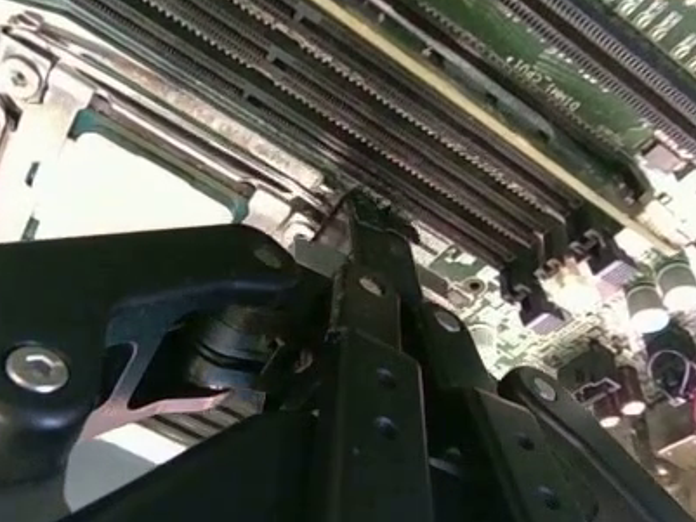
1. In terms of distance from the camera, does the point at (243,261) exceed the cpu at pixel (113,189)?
No.
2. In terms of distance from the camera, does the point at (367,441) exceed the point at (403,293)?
No.
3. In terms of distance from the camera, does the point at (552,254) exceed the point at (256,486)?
Yes.
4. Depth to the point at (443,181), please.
15.0 cm, roughly.
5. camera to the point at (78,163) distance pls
Around 15.2 cm.
